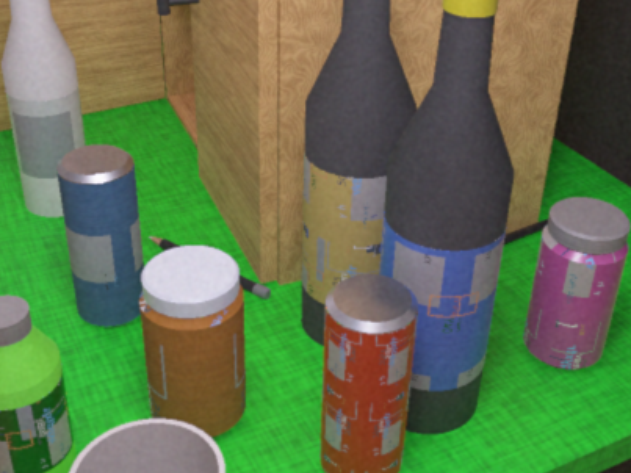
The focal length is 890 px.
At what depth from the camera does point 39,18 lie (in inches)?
28.68

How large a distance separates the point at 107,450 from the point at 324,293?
20.6 cm

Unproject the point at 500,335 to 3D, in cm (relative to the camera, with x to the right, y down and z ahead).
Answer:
(14.4, 7.7, 68.7)

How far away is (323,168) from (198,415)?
0.179 metres

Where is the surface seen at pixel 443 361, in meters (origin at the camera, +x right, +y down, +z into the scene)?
(0.082, 0.079, 0.564)

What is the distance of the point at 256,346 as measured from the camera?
67.1 cm

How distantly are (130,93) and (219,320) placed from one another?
20.77 inches

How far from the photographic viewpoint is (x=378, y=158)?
57.8 centimetres

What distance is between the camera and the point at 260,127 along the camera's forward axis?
25.73 inches

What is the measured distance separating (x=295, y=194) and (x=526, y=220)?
0.239 m

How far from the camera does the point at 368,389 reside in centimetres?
50.8

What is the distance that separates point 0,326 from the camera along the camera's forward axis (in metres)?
0.498

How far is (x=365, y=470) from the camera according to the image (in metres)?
0.545

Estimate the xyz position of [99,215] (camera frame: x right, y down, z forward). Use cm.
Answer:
(-15.1, -1.5, 62.6)

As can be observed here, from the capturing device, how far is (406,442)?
0.594m

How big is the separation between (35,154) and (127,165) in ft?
0.620

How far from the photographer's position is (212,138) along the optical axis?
2.610 feet
